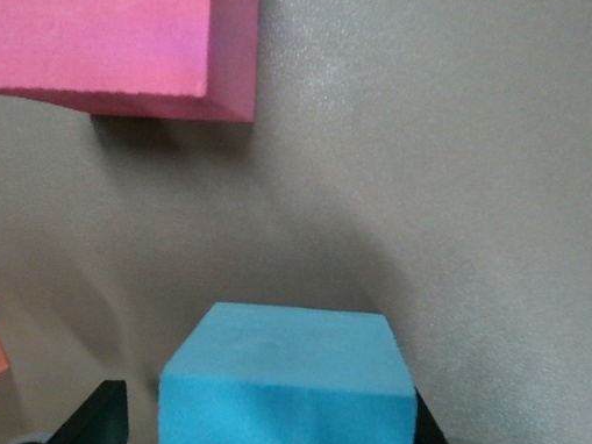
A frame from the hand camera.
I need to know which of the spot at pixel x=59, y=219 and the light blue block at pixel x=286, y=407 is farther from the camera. spot at pixel x=59, y=219
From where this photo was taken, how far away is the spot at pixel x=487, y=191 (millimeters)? 153
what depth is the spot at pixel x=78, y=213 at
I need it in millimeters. 163
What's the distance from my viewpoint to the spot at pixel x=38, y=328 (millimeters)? 169
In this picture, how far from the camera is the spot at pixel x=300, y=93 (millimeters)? 153
